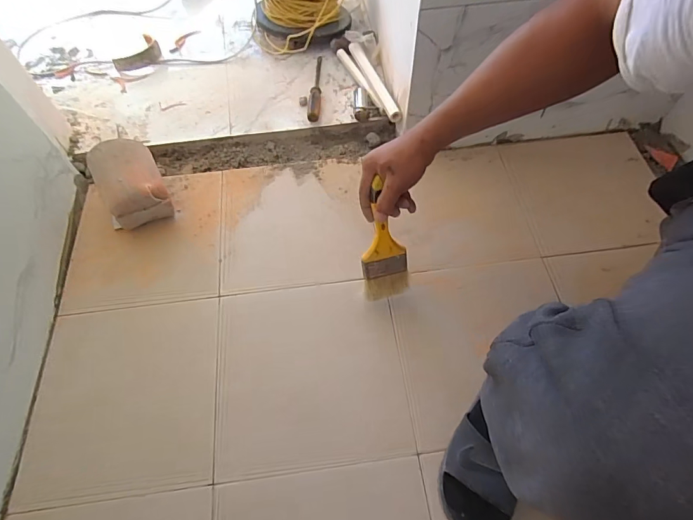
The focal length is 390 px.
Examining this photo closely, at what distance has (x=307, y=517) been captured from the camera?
52.4 centimetres

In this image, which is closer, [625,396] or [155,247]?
[625,396]

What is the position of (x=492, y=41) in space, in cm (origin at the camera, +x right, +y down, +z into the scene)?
(24.4, -36.4, 67.1)

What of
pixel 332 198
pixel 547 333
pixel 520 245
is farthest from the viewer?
pixel 332 198

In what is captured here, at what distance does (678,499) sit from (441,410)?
1.600 feet

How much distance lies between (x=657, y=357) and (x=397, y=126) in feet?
2.427

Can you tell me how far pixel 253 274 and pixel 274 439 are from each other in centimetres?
28.5

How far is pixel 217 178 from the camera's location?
2.744 feet

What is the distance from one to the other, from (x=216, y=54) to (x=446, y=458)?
101.7 centimetres

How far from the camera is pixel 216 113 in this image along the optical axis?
89.5 cm

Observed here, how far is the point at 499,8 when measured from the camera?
0.631 meters

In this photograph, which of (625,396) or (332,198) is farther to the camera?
(332,198)

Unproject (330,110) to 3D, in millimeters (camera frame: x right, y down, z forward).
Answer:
(-36, -329, 886)

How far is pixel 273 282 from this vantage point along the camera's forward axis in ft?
2.349

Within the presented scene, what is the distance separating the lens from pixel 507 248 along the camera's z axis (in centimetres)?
73.4

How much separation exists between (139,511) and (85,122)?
0.782 metres

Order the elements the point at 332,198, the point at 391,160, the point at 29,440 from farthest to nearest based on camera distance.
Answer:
the point at 332,198 > the point at 29,440 > the point at 391,160

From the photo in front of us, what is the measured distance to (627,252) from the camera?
2.365ft

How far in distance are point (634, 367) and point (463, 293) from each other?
1.749ft

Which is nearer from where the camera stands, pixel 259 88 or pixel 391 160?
pixel 391 160

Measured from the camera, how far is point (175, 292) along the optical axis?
70.6 centimetres

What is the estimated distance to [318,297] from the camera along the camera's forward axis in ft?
2.317

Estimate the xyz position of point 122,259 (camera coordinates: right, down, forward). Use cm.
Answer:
(-41.3, 0.0, 73.8)
